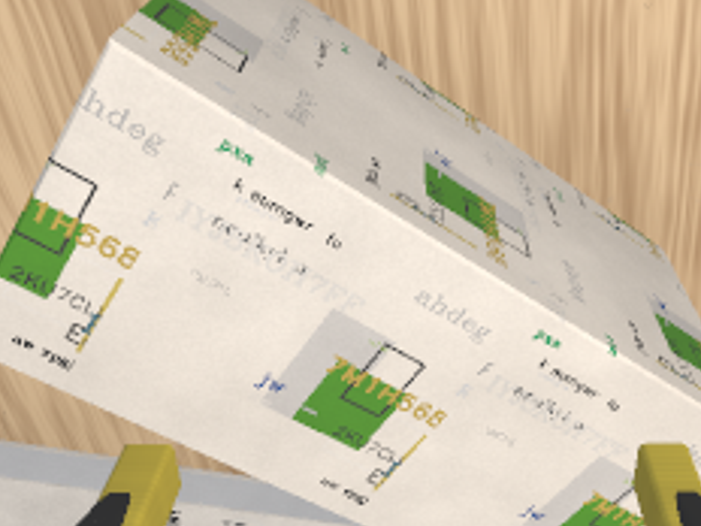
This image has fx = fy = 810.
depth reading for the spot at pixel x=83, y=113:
147mm.
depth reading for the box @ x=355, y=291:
162mm.
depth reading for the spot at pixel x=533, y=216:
202mm.
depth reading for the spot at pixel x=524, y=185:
217mm.
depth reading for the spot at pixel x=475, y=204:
184mm.
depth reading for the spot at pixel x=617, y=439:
179mm.
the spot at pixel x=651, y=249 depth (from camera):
248mm.
